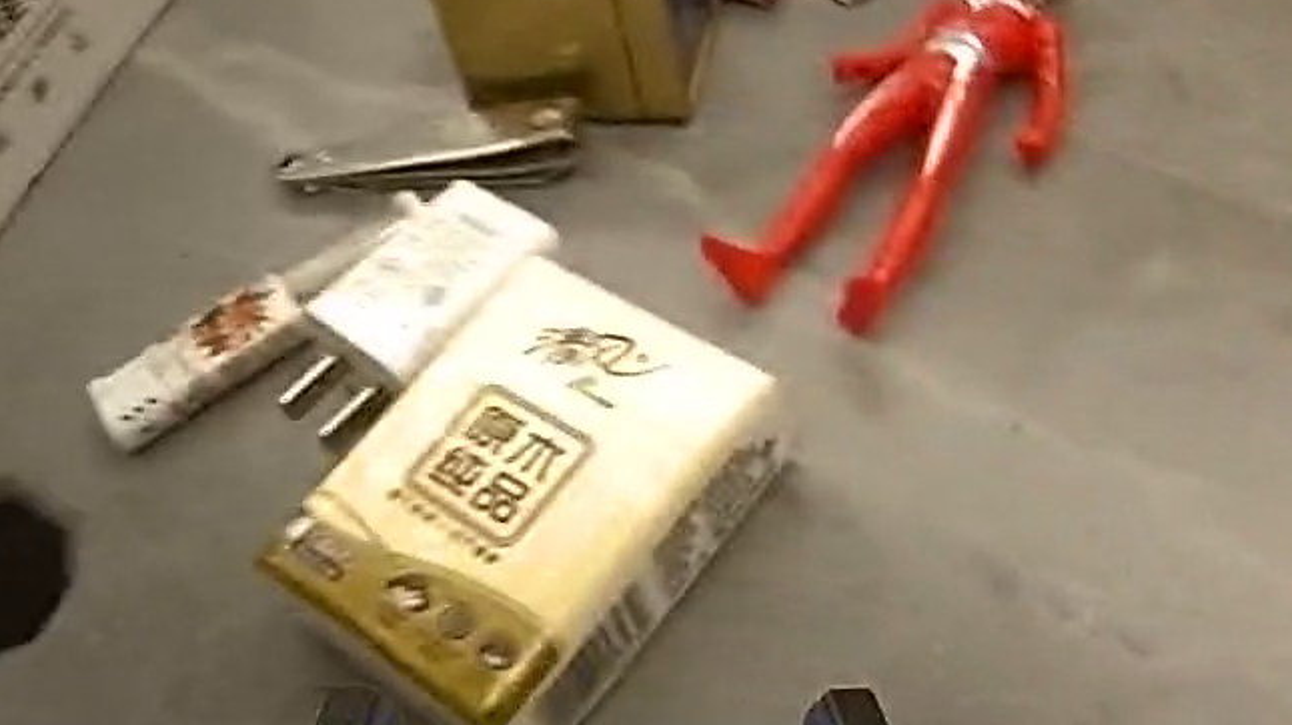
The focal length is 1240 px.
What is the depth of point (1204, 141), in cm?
23.8
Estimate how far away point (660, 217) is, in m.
0.255
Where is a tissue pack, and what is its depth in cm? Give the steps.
Location: (521, 515)
Endpoints: (403, 392), (672, 608)
Size in the image = √((672 − 403)² + (608 − 392)²) = 345 px
Physical size ≈ 5.6 cm
Distance from the camera = focal length × physical size / size in the image = 1240 × 5.6 / 345 = 20.1 cm
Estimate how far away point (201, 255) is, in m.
0.281
